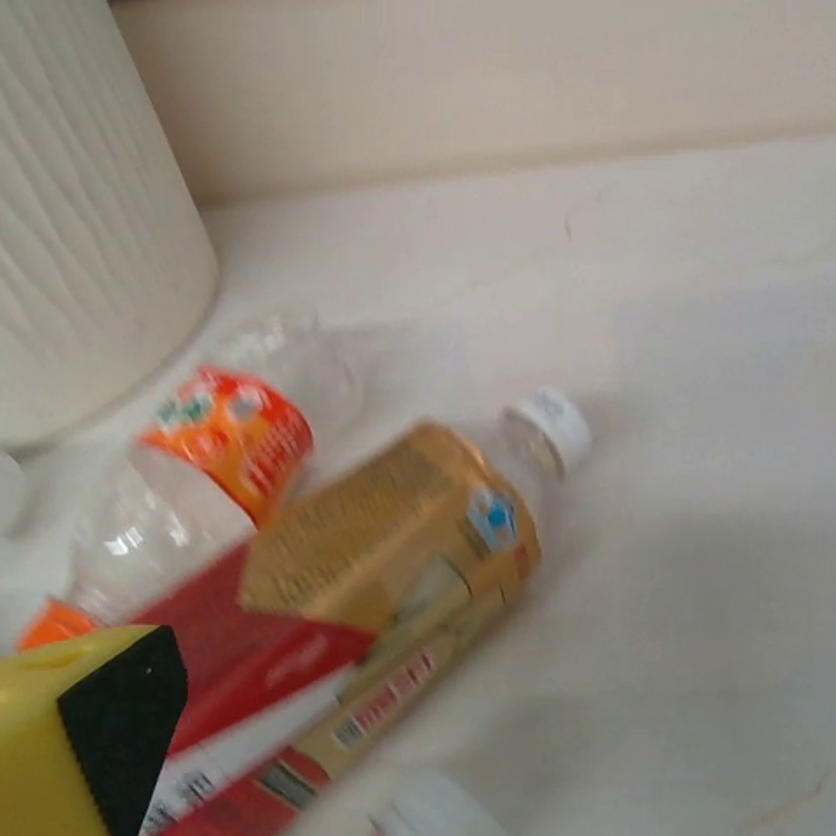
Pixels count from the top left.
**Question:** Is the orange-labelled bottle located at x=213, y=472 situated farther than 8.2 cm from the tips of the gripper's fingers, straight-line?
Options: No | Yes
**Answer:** Yes

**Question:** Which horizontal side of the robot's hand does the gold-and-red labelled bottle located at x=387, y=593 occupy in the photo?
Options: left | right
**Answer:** left

